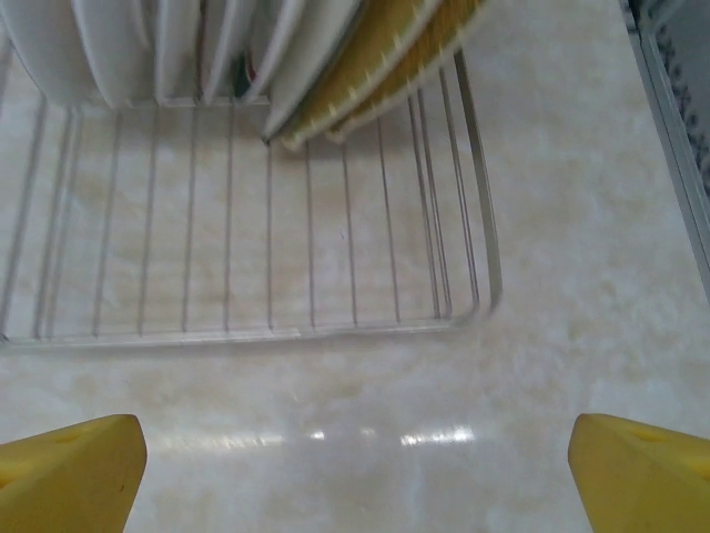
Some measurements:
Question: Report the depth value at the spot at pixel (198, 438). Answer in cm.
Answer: 30.1

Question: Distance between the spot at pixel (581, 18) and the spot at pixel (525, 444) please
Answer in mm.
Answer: 410

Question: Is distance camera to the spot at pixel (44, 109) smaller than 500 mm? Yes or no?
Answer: Yes

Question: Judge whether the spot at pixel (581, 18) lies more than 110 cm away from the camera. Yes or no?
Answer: No

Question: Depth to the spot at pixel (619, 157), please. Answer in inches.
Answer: 15.1

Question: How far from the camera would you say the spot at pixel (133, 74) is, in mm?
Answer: 309

